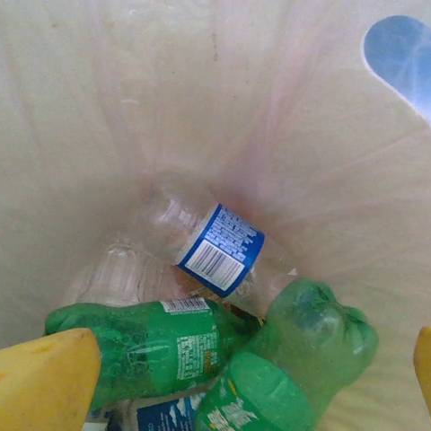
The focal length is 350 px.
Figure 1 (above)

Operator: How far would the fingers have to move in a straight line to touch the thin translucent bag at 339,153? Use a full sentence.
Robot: From the fingertips, the distance to the thin translucent bag at 339,153 comes to 4.9 in.
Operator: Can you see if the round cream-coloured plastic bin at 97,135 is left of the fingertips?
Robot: Yes
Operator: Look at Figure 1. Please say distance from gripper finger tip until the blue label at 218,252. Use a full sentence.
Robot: Distance from the claw tips to the blue label at 218,252 is estimated at 5.6 in.
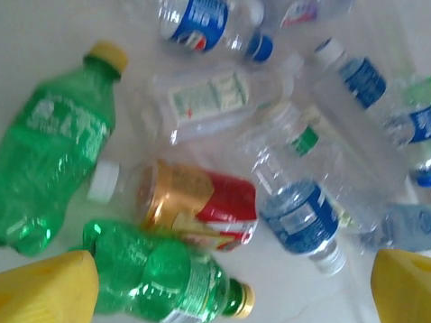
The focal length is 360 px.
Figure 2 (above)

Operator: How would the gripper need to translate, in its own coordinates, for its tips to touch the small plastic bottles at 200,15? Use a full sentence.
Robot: The displacement from the fingertips to the small plastic bottles at 200,15 in the end-effector frame is 1.1 in to the left, 1.3 in up and 10.1 in forward.
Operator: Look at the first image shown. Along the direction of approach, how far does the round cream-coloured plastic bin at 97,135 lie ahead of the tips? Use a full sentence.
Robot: The forward offset of the round cream-coloured plastic bin at 97,135 from the gripper's fingertips along the gripper's axis is 5.0 in.
